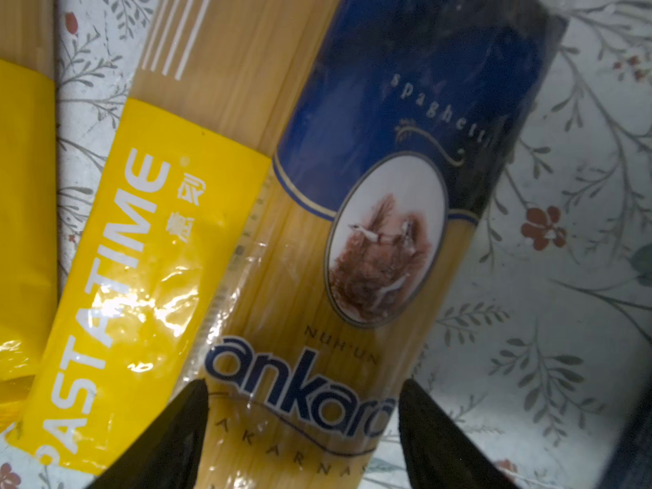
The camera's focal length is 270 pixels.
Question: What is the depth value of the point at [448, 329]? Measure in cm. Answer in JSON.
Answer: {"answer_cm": 13}

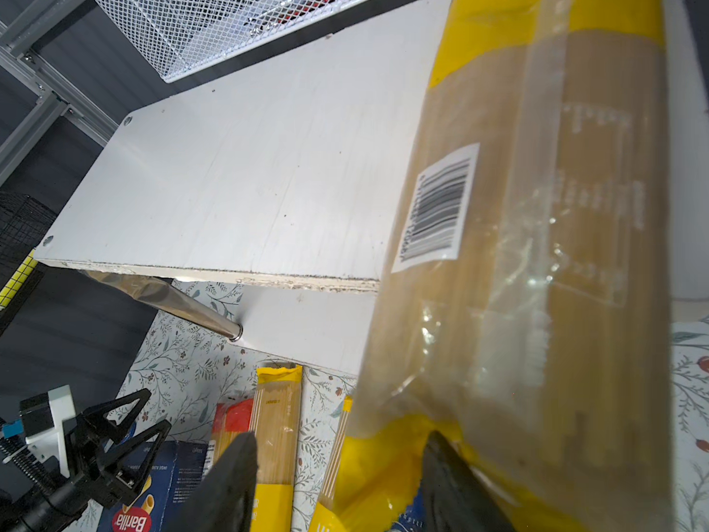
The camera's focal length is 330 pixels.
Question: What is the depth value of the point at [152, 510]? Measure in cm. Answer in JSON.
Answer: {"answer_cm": 45}

